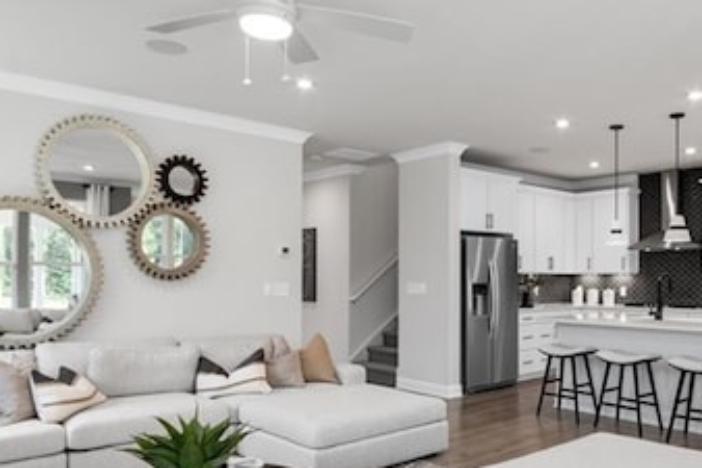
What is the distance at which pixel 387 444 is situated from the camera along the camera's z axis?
3996mm

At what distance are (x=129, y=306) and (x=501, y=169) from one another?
182 inches

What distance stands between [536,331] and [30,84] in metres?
5.66

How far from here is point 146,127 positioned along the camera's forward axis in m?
5.35

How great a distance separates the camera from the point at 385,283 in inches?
325

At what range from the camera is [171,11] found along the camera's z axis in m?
3.52

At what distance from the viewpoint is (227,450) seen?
2622mm

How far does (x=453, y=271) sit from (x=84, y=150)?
3.46 meters

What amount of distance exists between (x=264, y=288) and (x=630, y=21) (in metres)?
3.87

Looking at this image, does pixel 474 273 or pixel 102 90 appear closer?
pixel 102 90

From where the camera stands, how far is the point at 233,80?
4675 millimetres

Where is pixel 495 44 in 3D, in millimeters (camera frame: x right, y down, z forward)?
(870, -1121, 3667)

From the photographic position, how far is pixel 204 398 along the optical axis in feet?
14.7

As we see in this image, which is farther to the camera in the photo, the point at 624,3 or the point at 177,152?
the point at 177,152

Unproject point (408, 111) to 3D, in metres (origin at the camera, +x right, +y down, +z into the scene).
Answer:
(0.51, -1.03, 5.29)

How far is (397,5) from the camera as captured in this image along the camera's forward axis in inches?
127

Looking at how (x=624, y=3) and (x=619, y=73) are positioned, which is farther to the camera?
(x=619, y=73)

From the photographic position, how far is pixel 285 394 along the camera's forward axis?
455cm

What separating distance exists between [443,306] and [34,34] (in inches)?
164

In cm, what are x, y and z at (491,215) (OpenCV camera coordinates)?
(164, -21, 707)

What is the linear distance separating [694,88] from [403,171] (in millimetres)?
3402

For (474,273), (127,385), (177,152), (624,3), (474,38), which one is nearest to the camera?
(624,3)

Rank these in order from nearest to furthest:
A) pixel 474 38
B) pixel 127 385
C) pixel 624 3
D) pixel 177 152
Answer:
pixel 624 3 → pixel 474 38 → pixel 127 385 → pixel 177 152
